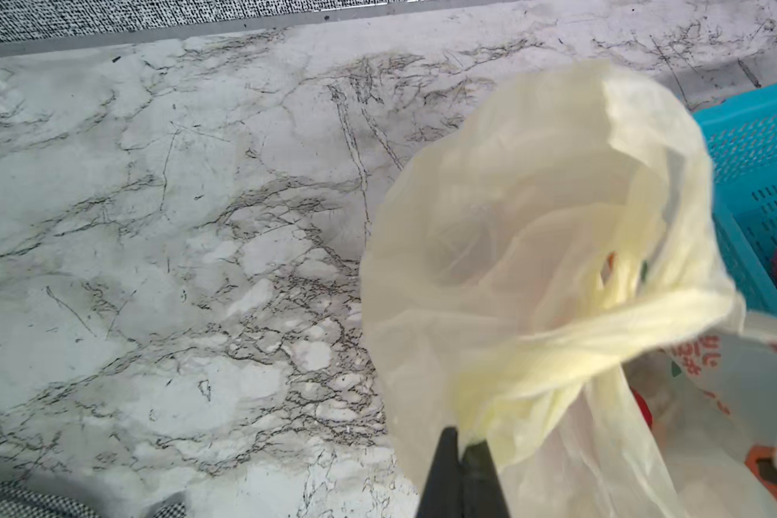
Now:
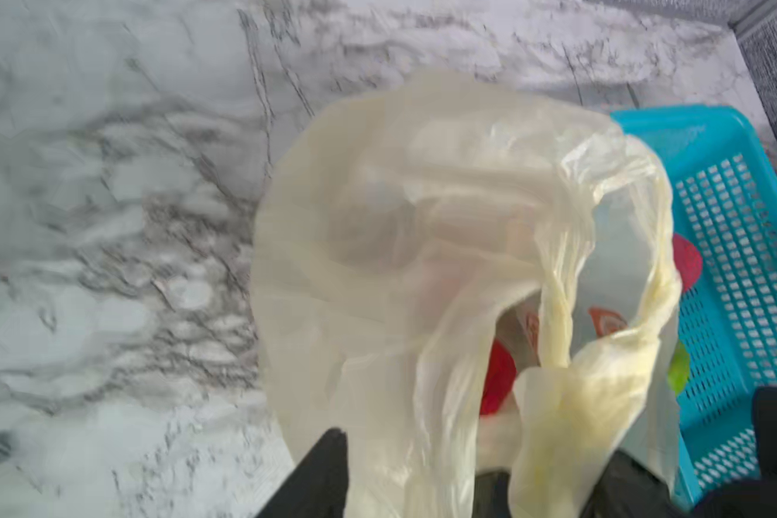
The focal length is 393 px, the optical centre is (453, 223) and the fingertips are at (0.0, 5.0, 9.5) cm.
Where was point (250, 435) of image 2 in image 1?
[377, 493]
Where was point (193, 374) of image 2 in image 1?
[321, 433]
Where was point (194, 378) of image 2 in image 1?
[323, 437]
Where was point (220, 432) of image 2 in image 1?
[350, 491]
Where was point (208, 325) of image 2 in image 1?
[330, 385]
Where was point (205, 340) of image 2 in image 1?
[328, 400]
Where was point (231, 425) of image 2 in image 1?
[359, 484]
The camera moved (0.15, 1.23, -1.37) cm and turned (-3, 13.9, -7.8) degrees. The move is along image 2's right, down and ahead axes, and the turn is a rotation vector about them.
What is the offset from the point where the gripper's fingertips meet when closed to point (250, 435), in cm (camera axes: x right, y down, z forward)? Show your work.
Match in image 1: (377, 493)
Lens distortion: small, but non-square pixels can throw off triangulation
Depth by eye ≈ 28.1 cm
Right of the camera ≈ -14.6 cm
Down from the camera ≈ 14.2 cm
Offset = (right, down, depth) - fingertips = (-14.6, 14.2, 28.1) - (0.0, 5.0, 9.5) = (-14.6, 9.2, 18.6) cm
Between the fingers? no
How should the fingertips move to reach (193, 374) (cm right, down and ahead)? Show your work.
Match in image 1: (321, 433)
Lens distortion: small, but non-square pixels can throw off triangulation
Depth by eye ≈ 27.9 cm
Right of the camera ≈ -18.5 cm
Down from the camera ≈ 10.0 cm
Offset = (right, down, depth) - fingertips = (-18.5, 10.0, 27.9) - (0.0, 5.0, 9.5) = (-18.5, 5.0, 18.4) cm
Between the fingers? no
